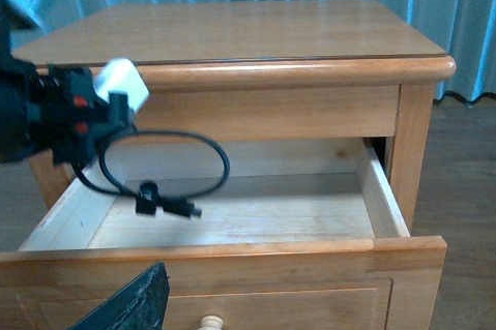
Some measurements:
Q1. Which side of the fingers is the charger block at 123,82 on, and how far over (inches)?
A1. 5.1 inches to the left, roughly.

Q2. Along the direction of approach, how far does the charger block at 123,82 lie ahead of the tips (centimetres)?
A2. Around 20.8 centimetres to go.

